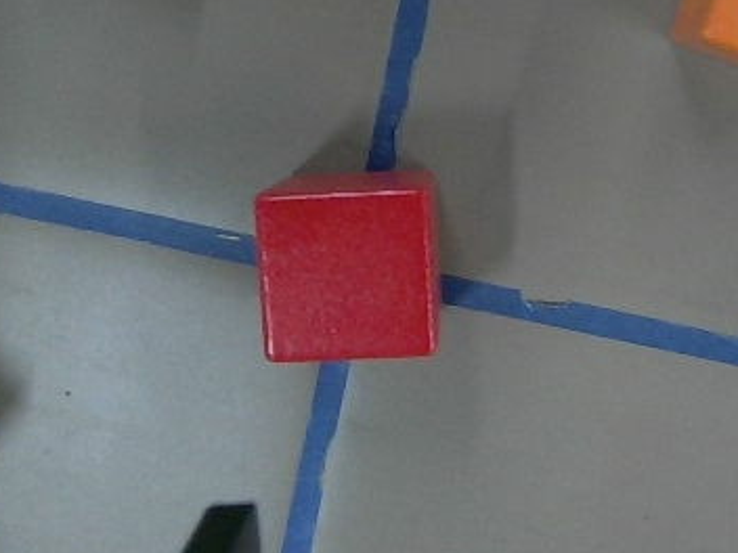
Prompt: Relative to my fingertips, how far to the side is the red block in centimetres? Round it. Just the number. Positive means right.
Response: -5

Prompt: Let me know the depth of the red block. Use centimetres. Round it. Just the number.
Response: 27

